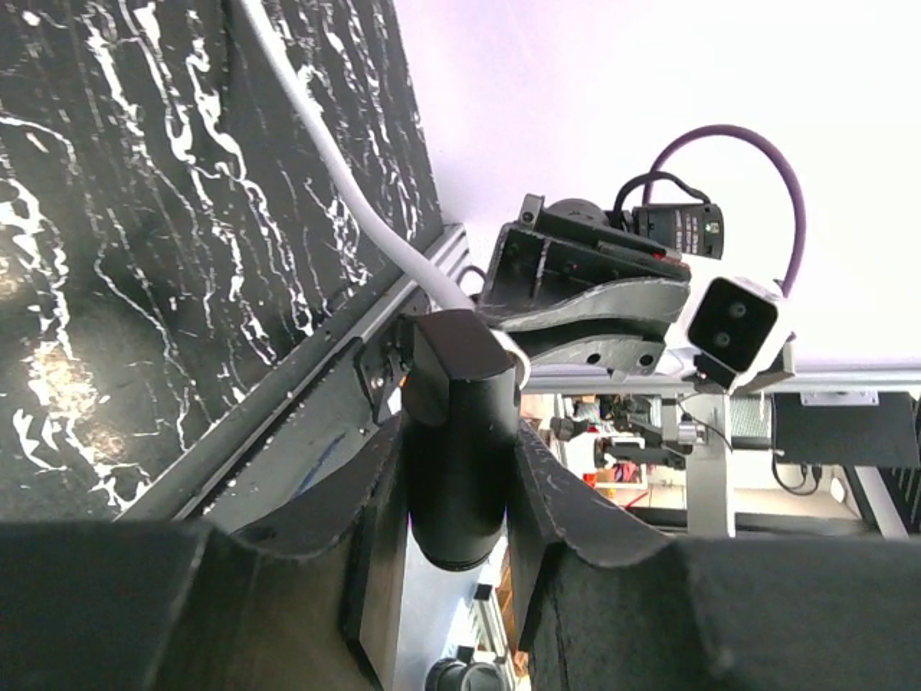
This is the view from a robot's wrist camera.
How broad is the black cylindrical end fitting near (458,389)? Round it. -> 2 centimeters or so.
